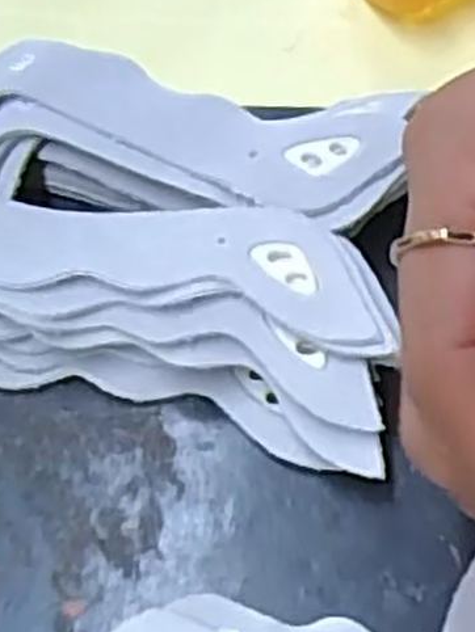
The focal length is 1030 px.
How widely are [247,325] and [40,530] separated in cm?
6.7

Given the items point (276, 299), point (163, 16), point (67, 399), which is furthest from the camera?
point (163, 16)

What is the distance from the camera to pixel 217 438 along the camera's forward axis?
25.4 cm

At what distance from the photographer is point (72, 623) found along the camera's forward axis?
238 millimetres

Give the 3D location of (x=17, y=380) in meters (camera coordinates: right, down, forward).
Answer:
(-0.054, 0.015, 0.262)

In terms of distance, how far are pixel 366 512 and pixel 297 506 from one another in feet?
0.053

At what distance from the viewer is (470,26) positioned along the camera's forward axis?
1.084ft

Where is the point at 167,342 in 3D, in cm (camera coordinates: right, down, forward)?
(-1.6, 0.6, 24.4)

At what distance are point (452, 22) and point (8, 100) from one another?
151mm

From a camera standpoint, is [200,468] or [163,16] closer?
[200,468]

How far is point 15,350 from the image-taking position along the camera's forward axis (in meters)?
0.258

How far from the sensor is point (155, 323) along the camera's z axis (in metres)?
0.245

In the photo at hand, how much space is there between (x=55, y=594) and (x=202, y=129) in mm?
117

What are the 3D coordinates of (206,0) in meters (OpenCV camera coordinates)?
(-0.011, -0.110, 0.351)

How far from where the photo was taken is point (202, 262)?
0.795 ft

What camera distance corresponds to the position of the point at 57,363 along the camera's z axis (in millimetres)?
259

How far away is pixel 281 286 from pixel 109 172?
0.063m

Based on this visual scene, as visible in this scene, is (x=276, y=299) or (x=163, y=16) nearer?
(x=276, y=299)

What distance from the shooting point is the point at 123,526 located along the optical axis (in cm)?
24.7

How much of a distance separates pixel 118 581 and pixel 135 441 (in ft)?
0.107

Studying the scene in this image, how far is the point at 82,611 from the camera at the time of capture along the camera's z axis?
239 mm

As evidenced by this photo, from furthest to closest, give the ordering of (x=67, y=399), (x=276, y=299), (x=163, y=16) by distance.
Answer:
1. (x=163, y=16)
2. (x=67, y=399)
3. (x=276, y=299)
